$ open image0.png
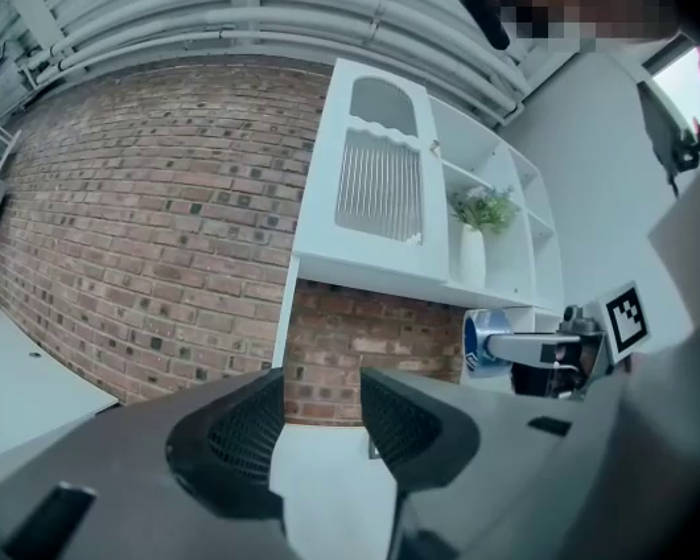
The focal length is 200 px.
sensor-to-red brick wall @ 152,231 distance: 48cm
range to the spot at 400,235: 37cm
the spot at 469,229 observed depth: 54cm
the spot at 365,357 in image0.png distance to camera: 66cm
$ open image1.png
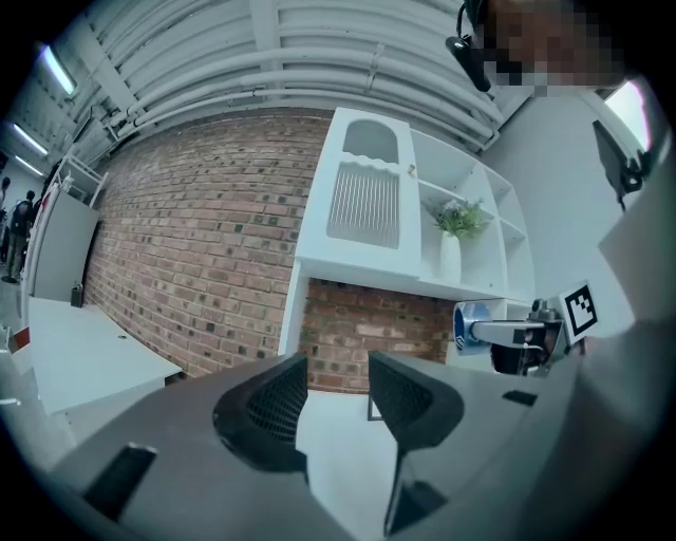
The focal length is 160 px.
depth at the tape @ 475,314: 21cm
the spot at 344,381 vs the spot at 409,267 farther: the spot at 344,381
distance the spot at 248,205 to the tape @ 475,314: 93cm
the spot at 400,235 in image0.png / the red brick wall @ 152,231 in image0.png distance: 79cm
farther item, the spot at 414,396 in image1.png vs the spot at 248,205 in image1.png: the spot at 248,205 in image1.png
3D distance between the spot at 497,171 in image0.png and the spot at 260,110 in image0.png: 104cm
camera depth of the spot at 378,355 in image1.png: 11cm
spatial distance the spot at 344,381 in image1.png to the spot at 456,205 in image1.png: 81cm
